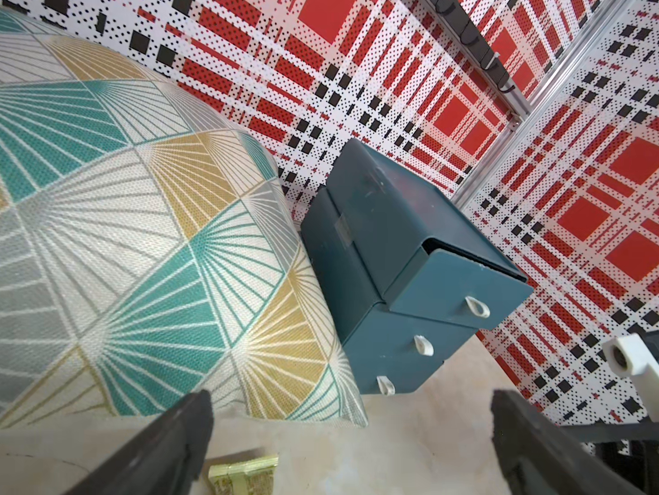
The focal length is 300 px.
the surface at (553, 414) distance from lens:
0.63m
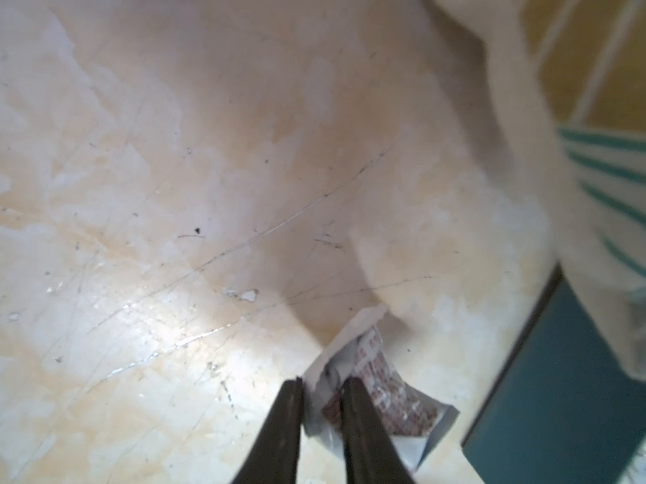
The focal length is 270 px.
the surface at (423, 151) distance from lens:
0.14m
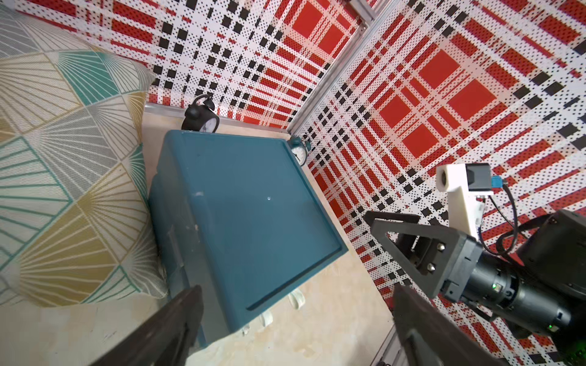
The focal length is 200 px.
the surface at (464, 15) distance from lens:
0.52m
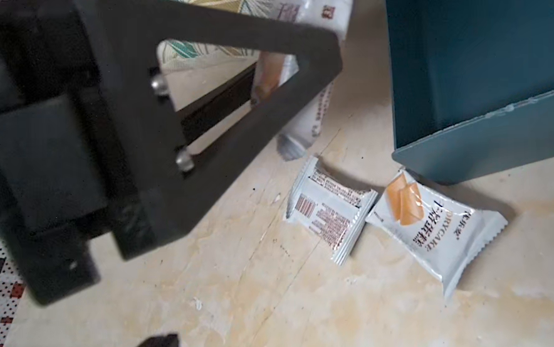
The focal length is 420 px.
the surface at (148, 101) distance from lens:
0.12m
